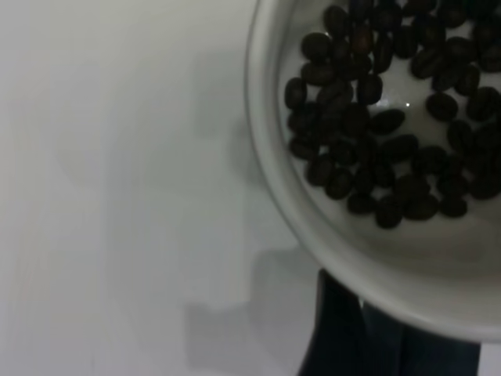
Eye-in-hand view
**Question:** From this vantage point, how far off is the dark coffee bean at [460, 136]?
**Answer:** 6.7 inches.

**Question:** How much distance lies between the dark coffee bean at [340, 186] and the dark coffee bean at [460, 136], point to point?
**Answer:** 1.8 inches.

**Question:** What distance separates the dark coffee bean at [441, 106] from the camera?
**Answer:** 6.7 inches.

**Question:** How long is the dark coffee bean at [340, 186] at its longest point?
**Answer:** 0.5 inches.

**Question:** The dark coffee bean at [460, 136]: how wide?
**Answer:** 0.4 inches.

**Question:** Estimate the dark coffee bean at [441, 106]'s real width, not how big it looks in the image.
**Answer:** 0.4 inches.

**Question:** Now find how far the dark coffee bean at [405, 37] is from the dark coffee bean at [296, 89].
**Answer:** 1.6 inches.

